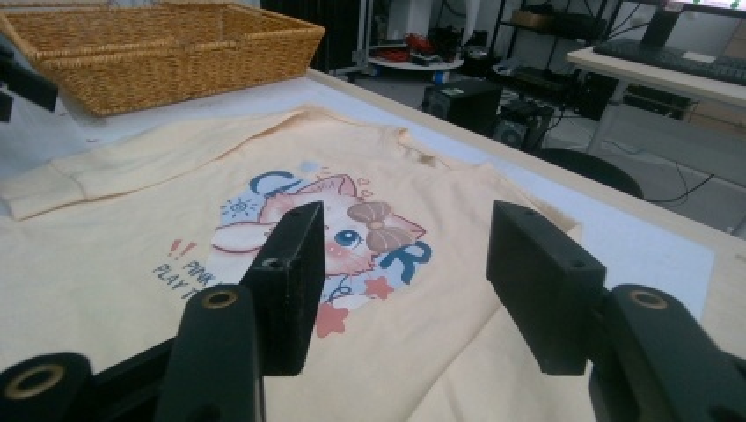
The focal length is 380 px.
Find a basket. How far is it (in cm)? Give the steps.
Position in the image: (146, 57)
Opposite edges: (30, 64), (313, 50)
Size in pixels = sqrt((313 - 30)**2 + (64 - 50)**2) = 283 px
True size ~ 37.9 cm
Distance = focal length * true size / size in pixels = 380 * 37.9 / 283 = 50.9 cm
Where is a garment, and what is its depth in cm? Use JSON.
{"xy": [146, 215], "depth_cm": 33.3}
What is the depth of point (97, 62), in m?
0.43
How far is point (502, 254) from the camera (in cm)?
9.7
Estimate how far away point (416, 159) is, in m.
0.46
